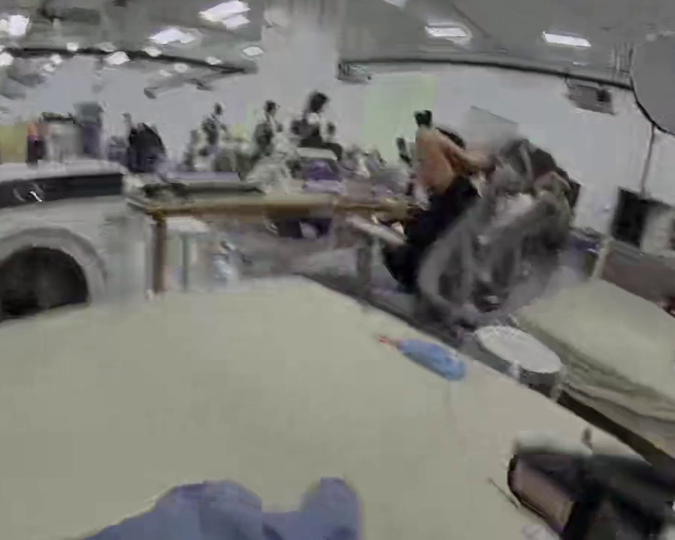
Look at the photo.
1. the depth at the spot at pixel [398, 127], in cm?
Estimated at 508.3 cm.
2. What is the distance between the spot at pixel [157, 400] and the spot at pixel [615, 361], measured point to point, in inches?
Around 60.7 in, point to point.
